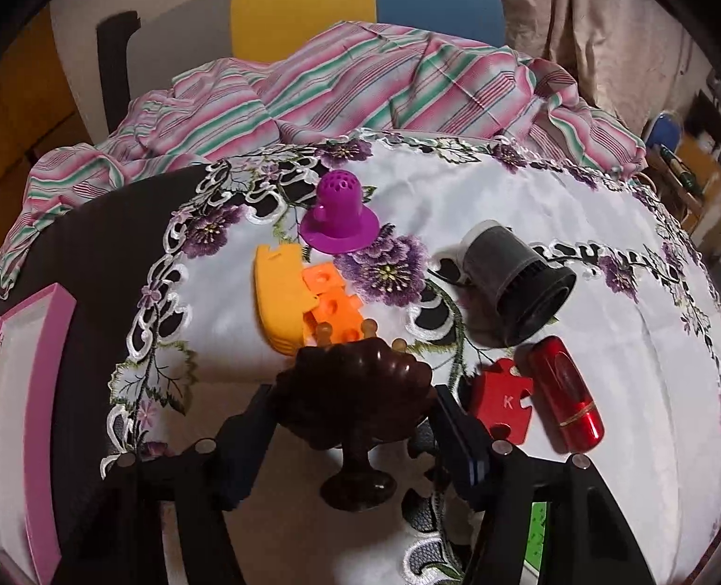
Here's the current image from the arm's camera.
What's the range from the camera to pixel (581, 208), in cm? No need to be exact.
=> 25 centimeters.
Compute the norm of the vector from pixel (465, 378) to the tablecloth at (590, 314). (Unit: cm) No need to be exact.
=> 13 centimeters.
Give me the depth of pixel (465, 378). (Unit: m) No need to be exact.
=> 0.15 meters.
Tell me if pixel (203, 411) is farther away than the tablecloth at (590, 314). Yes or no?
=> No.
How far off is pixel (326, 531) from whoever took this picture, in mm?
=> 97 millimeters.
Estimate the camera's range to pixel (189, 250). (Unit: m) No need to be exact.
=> 0.19 meters.
